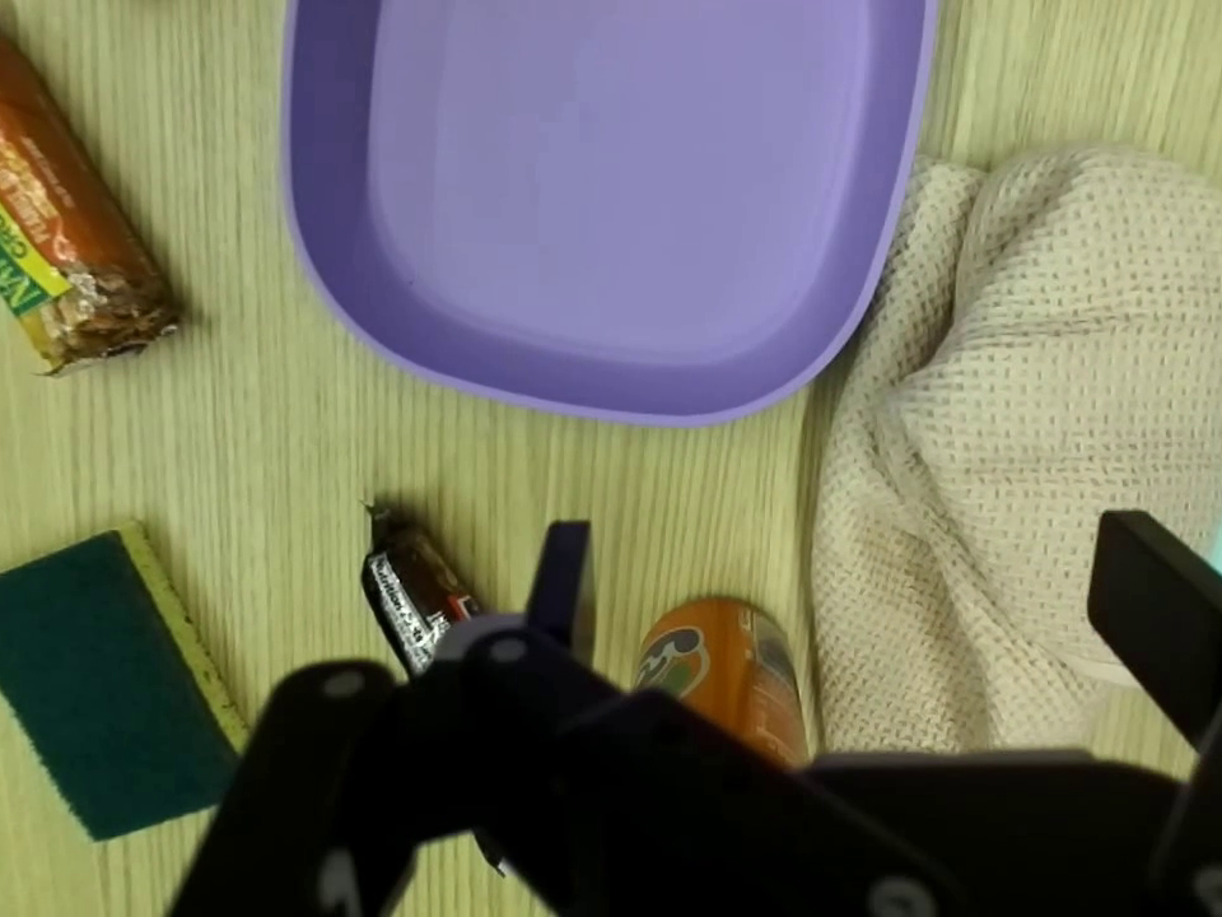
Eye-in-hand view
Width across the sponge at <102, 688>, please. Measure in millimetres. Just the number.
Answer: 72
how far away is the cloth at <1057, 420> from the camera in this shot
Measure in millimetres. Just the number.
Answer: 247
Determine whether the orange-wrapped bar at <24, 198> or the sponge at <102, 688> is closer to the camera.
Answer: orange-wrapped bar
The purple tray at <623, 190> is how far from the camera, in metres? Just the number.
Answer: 0.302
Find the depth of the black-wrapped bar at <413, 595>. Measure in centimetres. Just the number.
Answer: 31.2
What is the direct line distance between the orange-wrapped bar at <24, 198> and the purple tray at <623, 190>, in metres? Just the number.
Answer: 0.187
